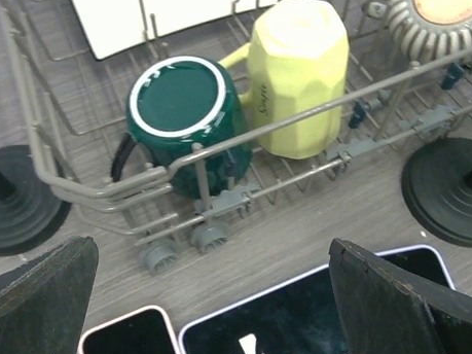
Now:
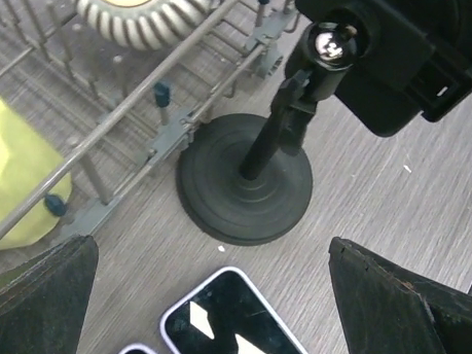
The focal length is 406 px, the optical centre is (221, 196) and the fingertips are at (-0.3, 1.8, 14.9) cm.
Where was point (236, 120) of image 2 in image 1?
[471, 144]
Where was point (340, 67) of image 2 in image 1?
out of view
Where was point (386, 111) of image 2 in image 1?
out of view
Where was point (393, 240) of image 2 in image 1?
out of view
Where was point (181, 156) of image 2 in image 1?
[415, 154]
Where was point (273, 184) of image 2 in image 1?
out of view
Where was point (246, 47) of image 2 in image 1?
out of view
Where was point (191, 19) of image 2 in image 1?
out of view
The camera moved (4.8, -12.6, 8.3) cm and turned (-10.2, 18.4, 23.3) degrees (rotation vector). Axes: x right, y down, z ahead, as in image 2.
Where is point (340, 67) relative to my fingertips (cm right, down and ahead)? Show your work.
Same point in image 1: out of view, so can't triangulate
Depth by eye ≈ 16.9 cm
Right of the camera = (x − centre x) × depth ÷ focal length = (340 − 221) × 16.9 ÷ 406 = 5.0 cm
Down from the camera = (y − centre y) × depth ÷ focal length = (67 − 196) × 16.9 ÷ 406 = -5.4 cm
Offset = (right, down, depth) − fingertips = (5.0, -5.4, 16.9) − (-0.3, 1.8, 14.9) = (5.3, -7.2, 2.0) cm
Would closing now pinch that exact spot? no
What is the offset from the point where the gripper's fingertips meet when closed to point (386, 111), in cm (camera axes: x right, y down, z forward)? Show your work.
Same point in image 1: out of view, so can't triangulate
Depth by eye ≈ 21.5 cm
Right of the camera = (x − centre x) × depth ÷ focal length = (386 − 221) × 21.5 ÷ 406 = 8.7 cm
Down from the camera = (y − centre y) × depth ÷ focal length = (111 − 196) × 21.5 ÷ 406 = -4.5 cm
Offset = (right, down, depth) − fingertips = (8.7, -4.5, 21.5) − (-0.3, 1.8, 14.9) = (9.0, -6.3, 6.6) cm
Would closing now pinch that exact spot? no
